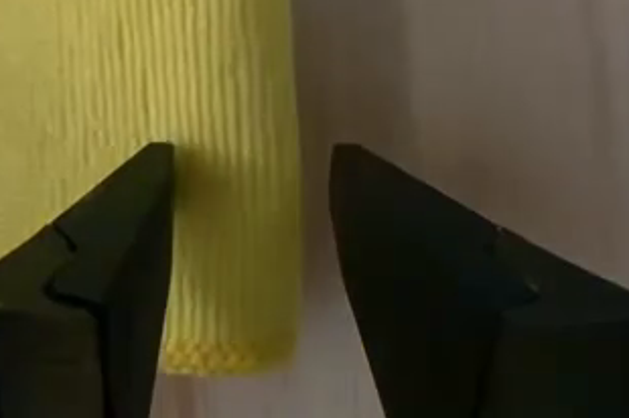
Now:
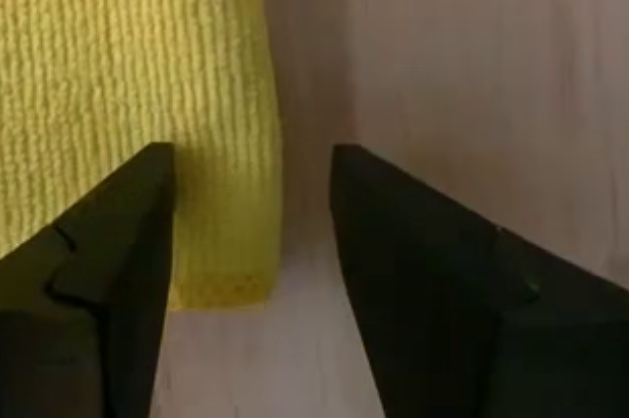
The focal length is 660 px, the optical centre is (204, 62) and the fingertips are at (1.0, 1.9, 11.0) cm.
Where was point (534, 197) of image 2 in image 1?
[569, 219]
